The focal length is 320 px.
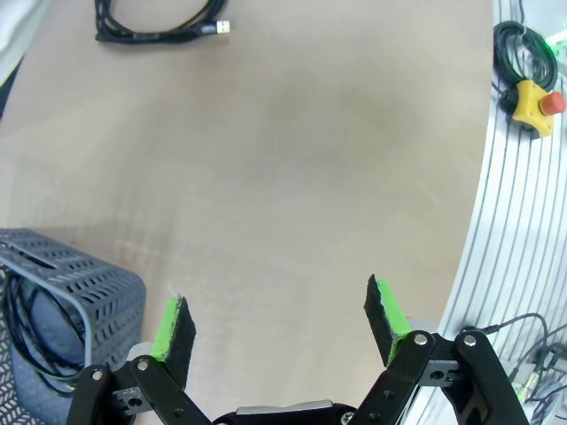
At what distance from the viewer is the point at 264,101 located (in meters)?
0.302

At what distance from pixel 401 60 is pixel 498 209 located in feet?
1.030

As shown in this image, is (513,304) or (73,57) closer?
(73,57)

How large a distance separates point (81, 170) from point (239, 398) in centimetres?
30.3

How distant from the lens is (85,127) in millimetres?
300

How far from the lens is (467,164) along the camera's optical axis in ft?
1.001

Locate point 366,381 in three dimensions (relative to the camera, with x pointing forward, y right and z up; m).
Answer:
(0.309, 0.088, -0.177)

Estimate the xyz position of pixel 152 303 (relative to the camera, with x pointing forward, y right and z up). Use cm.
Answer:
(30.5, -13.6, -8.9)

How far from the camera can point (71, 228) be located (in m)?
0.303

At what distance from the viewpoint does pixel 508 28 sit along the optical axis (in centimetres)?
40.7

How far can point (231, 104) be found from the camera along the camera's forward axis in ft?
0.988

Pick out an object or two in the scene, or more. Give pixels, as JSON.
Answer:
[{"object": "cable", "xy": [26, 333]}]

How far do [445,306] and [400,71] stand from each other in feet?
0.842

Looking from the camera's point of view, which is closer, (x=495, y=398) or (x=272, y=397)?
(x=495, y=398)

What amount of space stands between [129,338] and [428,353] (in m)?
0.278

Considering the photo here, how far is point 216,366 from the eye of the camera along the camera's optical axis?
0.307 metres

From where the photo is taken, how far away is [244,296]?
0.306 m

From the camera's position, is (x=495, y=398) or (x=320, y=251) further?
(x=320, y=251)
